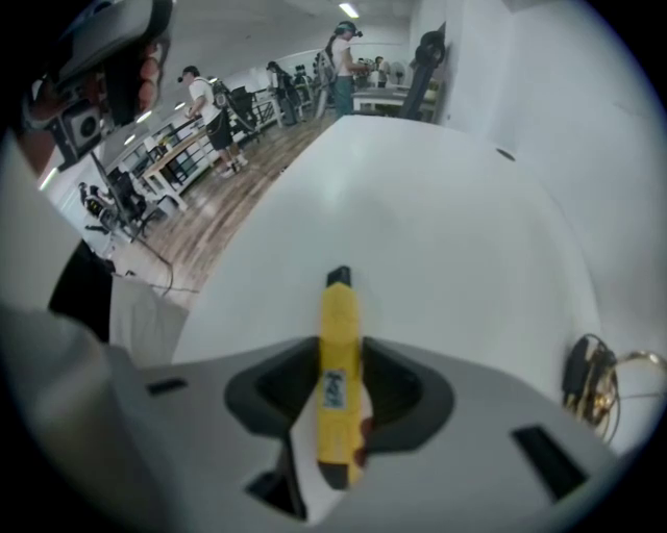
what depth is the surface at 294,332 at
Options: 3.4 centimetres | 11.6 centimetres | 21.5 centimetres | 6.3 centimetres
11.6 centimetres
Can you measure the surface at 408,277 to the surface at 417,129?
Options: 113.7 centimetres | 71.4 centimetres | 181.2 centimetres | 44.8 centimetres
44.8 centimetres
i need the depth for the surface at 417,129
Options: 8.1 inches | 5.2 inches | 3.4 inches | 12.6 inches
12.6 inches
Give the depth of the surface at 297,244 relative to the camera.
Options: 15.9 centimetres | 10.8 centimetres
15.9 centimetres
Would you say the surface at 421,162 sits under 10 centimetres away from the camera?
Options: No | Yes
No
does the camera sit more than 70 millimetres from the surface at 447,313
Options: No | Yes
Yes
